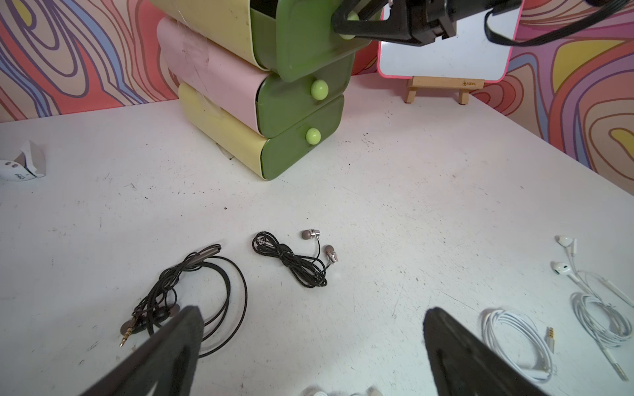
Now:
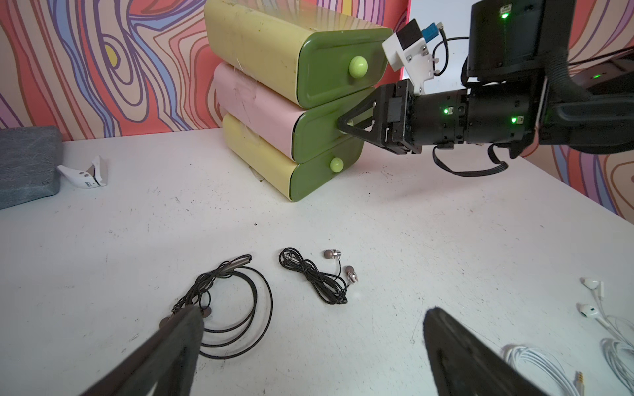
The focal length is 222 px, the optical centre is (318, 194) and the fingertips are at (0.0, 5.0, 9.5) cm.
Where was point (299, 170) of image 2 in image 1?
[270, 145]
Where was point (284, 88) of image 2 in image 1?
[238, 46]
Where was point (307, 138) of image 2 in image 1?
[275, 107]
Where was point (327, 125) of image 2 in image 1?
[299, 91]
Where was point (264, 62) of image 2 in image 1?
[210, 12]
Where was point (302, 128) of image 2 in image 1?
[267, 96]
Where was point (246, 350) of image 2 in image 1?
[222, 345]
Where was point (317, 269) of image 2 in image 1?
[293, 253]
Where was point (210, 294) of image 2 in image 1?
[176, 291]
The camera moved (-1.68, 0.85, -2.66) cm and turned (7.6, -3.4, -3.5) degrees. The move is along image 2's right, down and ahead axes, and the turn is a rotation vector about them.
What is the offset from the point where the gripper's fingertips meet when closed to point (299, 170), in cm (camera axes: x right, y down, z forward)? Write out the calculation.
In image 1: (270, 145)
Lens distortion: small, but non-square pixels can throw off triangulation
Estimated depth ~ 32.5 cm
Right of the camera ~ -2.7 cm
Down from the camera ~ -3.3 cm
From the fingertips = (right, down, depth) - fingertips = (-2.7, -3.3, 32.5) - (0.0, 5.0, 9.5) = (-2.7, -8.3, 23.0) cm
Between the fingers? no
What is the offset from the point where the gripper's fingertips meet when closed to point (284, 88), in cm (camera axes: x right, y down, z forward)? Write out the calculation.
In image 1: (238, 46)
Lens distortion: small
Without the rotation = (238, 46) rotated by (-7.6, 3.4, 3.5) degrees = (265, 84)
Disparity in x = 265 - 284 = -19 px
Pixels from centre = 265 - 318 = -53 px
Depth = (focal length * move right - pixels from centre * move ahead) / disparity = (222 * (-1.68) - (-53) * (-2.66)) / (-19) = (-372.96 - 140.98) / (-19) = -513.94 / (-19) = 27.0 cm
Right of the camera ~ -4.2 cm
Down from the camera ~ -12.1 cm
From the fingertips = (right, down, depth) - fingertips = (-4.2, -12.1, 27.0) - (0.0, 5.0, 9.5) = (-4.2, -17.1, 17.5) cm
Between the fingers? no
